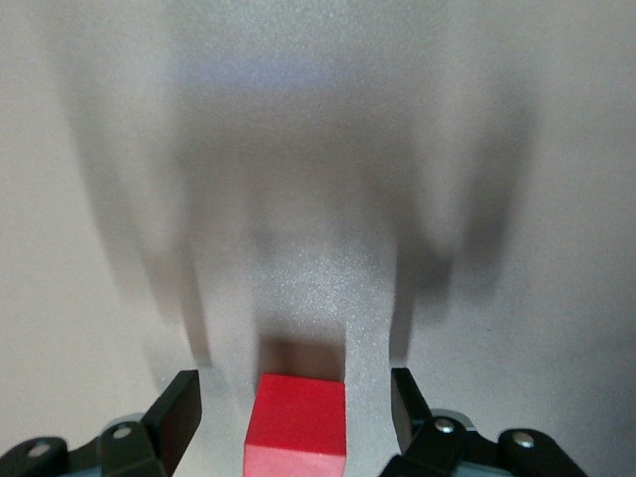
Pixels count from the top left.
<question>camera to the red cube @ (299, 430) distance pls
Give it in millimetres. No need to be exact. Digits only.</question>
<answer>137</answer>
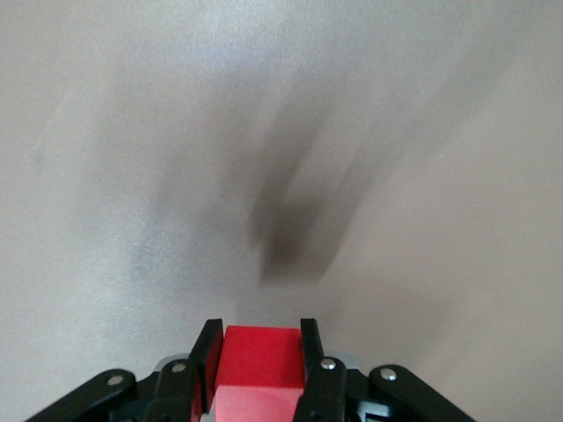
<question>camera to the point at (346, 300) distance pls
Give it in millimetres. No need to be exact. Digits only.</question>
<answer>220</answer>
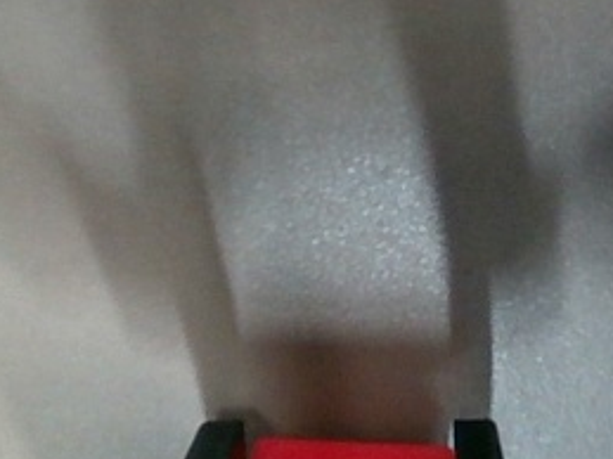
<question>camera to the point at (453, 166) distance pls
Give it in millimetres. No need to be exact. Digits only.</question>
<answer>139</answer>
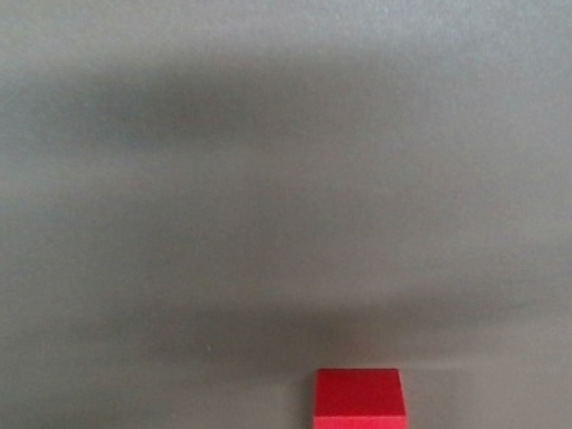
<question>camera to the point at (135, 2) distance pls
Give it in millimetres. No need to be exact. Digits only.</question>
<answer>217</answer>
